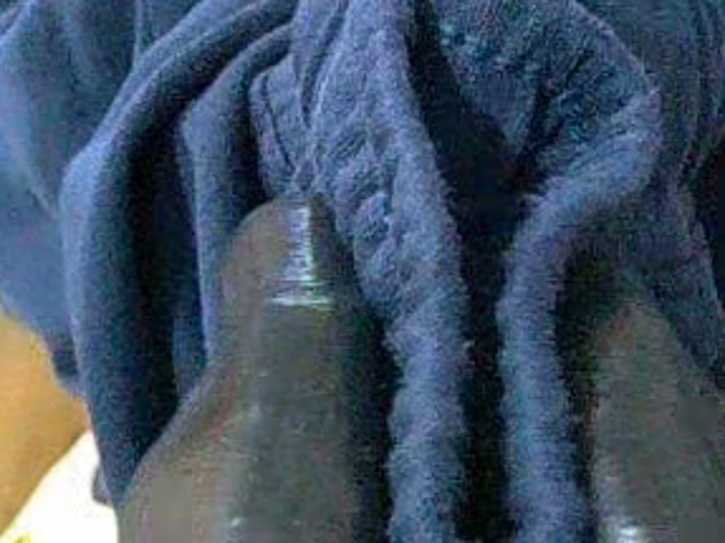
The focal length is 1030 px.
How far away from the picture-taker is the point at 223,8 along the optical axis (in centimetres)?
15.4

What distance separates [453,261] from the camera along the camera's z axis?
0.07 meters

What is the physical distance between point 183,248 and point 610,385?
78 millimetres

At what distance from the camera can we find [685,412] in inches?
2.54

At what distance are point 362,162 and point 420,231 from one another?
0.034 feet

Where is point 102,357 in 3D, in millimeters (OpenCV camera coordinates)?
(-33, 11, 131)

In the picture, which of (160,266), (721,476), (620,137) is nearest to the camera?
(721,476)

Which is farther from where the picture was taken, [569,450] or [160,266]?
[160,266]

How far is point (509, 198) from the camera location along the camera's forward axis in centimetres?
8.2

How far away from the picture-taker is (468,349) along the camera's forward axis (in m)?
0.07

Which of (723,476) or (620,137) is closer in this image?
(723,476)

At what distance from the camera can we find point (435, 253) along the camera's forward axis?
0.227ft

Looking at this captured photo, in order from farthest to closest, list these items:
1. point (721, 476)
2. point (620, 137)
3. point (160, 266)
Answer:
point (160, 266) > point (620, 137) > point (721, 476)

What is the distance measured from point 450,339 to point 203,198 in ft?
0.21

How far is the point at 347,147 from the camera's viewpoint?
80 millimetres

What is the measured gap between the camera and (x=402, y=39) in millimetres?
83

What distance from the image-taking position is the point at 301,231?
78 mm

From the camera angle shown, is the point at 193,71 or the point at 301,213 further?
the point at 193,71

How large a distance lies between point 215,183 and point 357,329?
5.5 centimetres

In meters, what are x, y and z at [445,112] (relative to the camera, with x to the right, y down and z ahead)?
(0.007, -0.014, 0.086)

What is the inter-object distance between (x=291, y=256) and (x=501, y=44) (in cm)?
2.6

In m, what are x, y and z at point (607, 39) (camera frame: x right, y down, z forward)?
(0.021, -0.020, 0.085)
